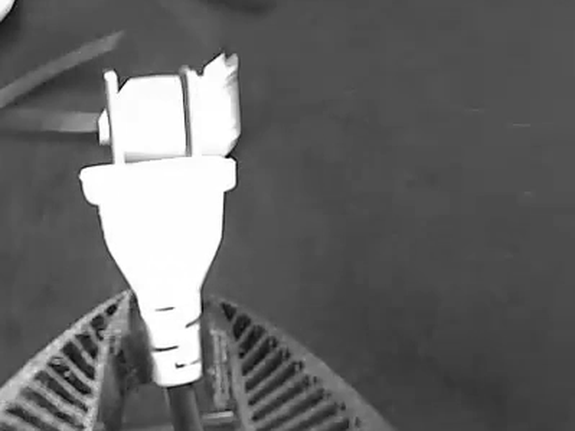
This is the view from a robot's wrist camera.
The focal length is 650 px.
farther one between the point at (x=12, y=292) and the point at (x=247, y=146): The point at (x=247, y=146).
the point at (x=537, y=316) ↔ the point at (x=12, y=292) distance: 242 mm.
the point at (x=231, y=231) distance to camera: 291 mm.
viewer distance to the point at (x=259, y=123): 311 mm.
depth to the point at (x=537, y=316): 327 mm.
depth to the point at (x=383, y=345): 298 mm.
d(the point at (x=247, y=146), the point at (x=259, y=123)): 14 mm.
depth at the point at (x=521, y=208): 342 mm.
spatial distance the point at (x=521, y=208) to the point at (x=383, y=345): 105 mm.
